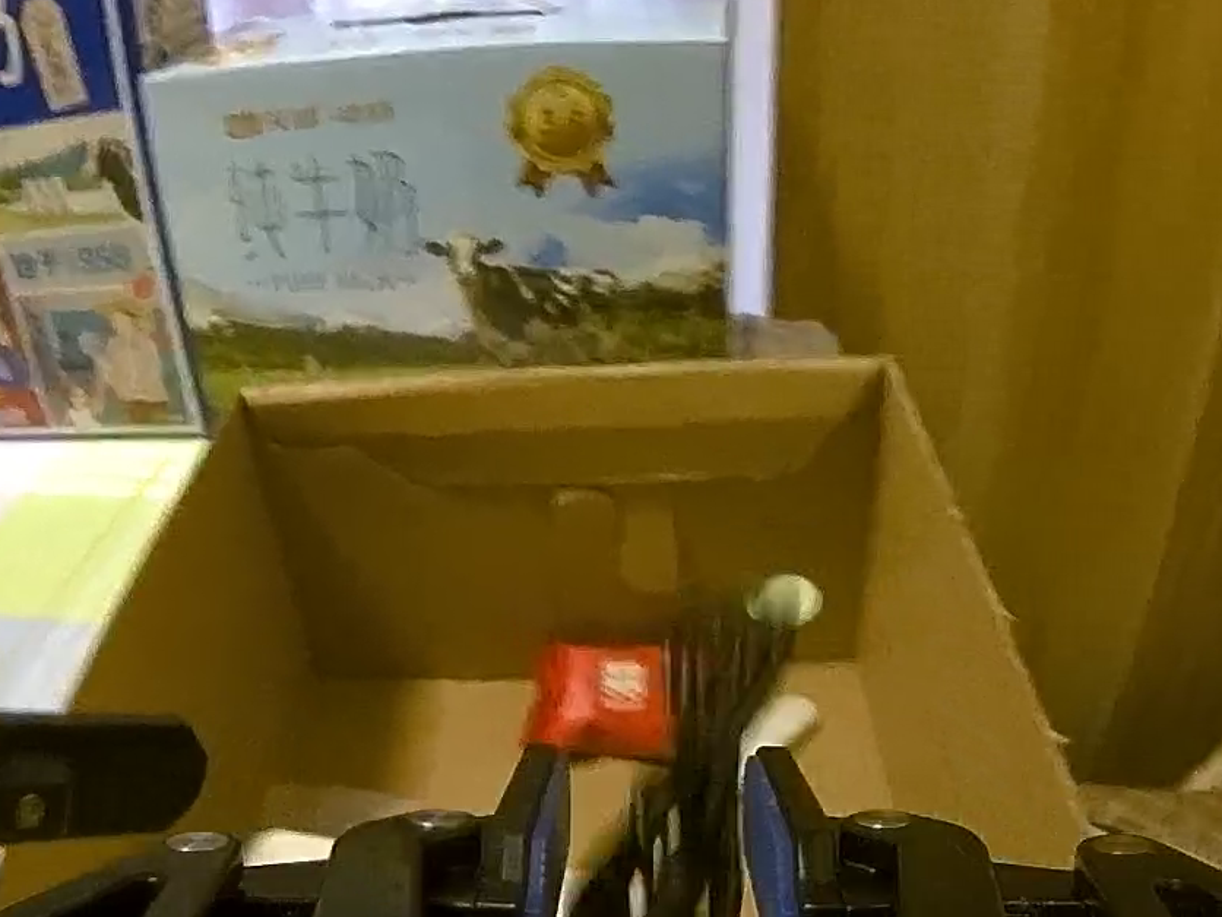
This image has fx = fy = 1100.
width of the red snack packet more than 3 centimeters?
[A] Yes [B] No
[A] Yes
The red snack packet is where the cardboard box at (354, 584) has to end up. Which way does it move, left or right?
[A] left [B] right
[B] right
